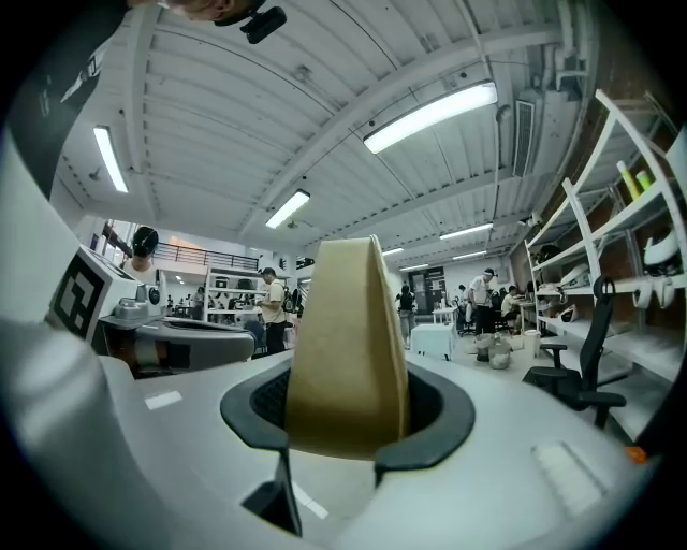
**Question:** what depth is the spot at pixel x=250, y=213 at
1) 1.85 metres
2) 6.88 metres
3) 4.44 metres
4) 2.86 metres
**Answer:** 4) 2.86 metres

**Question:** What's the distance from my viewpoint to the spot at pixel x=295, y=218?
1) 1.50 metres
2) 3.30 metres
3) 0.31 metres
4) 0.68 metres
**Answer:** 2) 3.30 metres

**Question:** In this picture, how far from the camera is the spot at pixel x=398, y=230?
1) 1.83 metres
2) 4.03 metres
3) 0.83 metres
**Answer:** 2) 4.03 metres

**Question:** Camera distance of the spot at pixel x=294, y=234?
1) 1.19 metres
2) 2.20 metres
3) 4.08 metres
**Answer:** 3) 4.08 metres

**Question:** Looking at this photo, is the spot at pixel x=300, y=200 or the spot at pixel x=201, y=245 farther from where the picture was taken?
1) the spot at pixel x=300, y=200
2) the spot at pixel x=201, y=245
**Answer:** 2) the spot at pixel x=201, y=245

**Question:** How far from the spot at pixel x=201, y=245 is the spot at pixel x=294, y=234?
1) 6.87 metres
2) 30.86 metres
3) 18.70 metres
4) 11.34 metres
**Answer:** 1) 6.87 metres

**Question:** What's the distance from my viewpoint to the spot at pixel x=320, y=160?
1) 0.94 metres
2) 2.63 metres
3) 1.32 metres
4) 1.86 metres
**Answer:** 4) 1.86 metres

